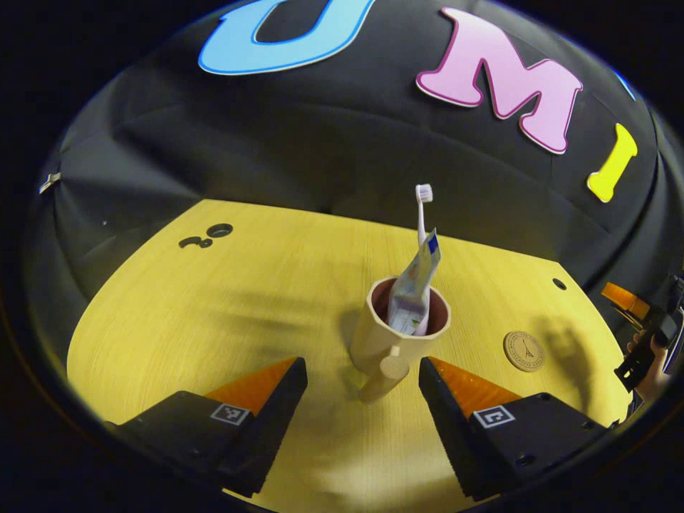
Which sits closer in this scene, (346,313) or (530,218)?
(346,313)

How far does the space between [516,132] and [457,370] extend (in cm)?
43.5

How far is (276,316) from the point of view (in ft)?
0.865

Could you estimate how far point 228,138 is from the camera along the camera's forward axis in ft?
1.162

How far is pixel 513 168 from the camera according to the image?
0.313m

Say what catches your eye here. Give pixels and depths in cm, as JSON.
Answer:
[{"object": "desktop", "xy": [211, 313], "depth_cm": 24.7}, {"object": "cup", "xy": [397, 338], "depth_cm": 15.3}, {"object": "coaster", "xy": [524, 351], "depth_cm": 23.5}]

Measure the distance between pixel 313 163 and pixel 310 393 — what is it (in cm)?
41.1

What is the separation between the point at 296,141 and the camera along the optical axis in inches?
14.20

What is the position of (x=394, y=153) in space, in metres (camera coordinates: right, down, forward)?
(0.087, -0.206, 0.356)

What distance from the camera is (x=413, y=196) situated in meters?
0.427

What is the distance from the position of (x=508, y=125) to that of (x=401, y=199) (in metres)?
0.279

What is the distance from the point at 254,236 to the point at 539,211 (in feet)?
1.998

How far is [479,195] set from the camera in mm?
383

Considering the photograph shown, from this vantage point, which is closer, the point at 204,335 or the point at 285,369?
the point at 285,369

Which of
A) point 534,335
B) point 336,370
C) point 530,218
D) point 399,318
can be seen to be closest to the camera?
point 399,318

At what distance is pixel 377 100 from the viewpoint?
278 millimetres

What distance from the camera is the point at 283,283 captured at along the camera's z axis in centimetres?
31.3

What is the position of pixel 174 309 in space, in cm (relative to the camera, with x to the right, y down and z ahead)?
(-22.6, 7.6, 23.6)
